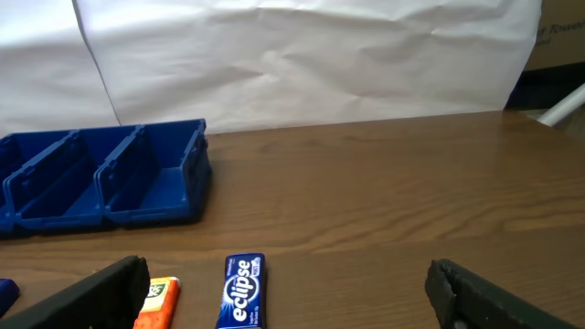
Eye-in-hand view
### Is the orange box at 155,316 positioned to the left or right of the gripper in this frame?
Left

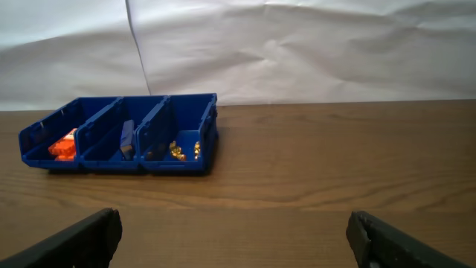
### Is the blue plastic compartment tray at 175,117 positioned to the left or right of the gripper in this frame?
Left

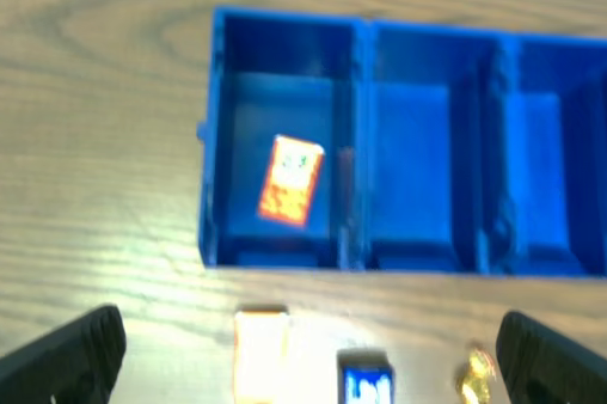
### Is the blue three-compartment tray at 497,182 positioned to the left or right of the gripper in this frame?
Right

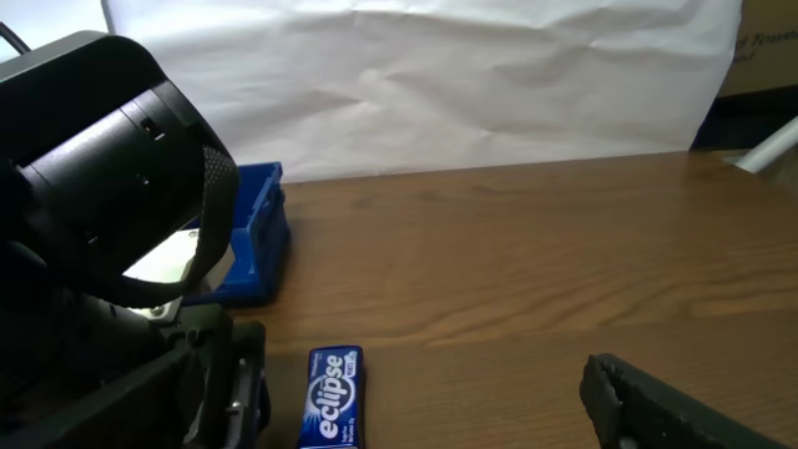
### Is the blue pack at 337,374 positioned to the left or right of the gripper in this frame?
Left

